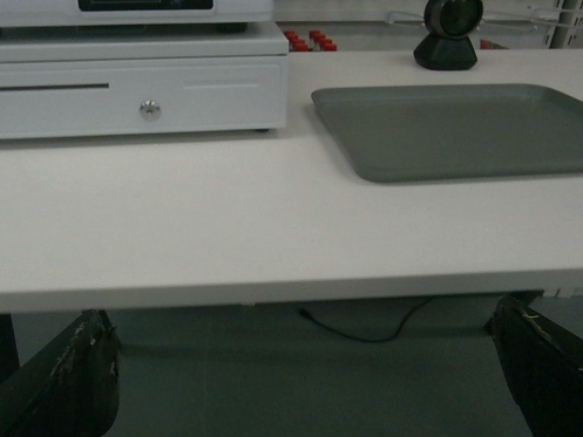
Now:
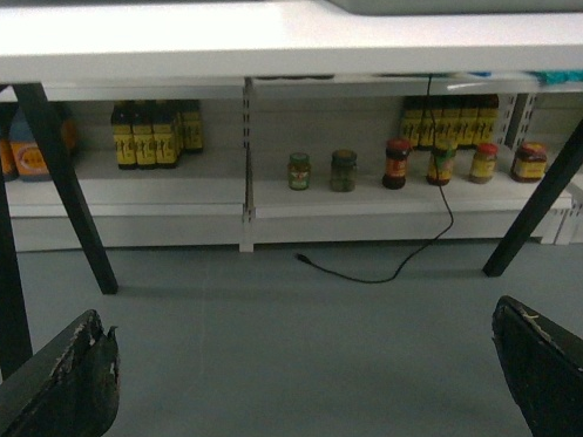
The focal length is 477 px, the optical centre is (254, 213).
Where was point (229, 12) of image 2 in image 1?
[233, 168]
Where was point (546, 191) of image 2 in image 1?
hidden
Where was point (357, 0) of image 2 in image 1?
[362, 166]
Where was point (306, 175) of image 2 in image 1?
hidden
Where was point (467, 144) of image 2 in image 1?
hidden
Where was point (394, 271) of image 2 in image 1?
[396, 329]
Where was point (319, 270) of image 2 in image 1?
[321, 327]
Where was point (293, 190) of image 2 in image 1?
hidden
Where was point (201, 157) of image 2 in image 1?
hidden
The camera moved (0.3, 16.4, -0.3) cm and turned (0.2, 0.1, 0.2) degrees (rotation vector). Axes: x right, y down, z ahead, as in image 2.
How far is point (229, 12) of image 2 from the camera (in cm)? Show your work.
In image 1: (233, 168)
Lens distortion: small
With the camera's turn undone = (233, 168) rotated by (-0.2, -0.1, -0.2) degrees = (232, 170)
Parallax in y = 170 - 12 = 158 px
Pixels from centre = 170 - 213 = -43 px
Depth = (focal length * move down - pixels from centre * move ahead) / parallax = (477 * 16.4 - (-43) * (-0.3)) / 158 = (7822.8 - 12.9) / 158 = 7809.9 / 158 = 49.4 cm
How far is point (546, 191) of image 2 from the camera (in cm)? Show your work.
In image 1: hidden, so can't triangulate
Estimated depth ≈ 106.1 cm
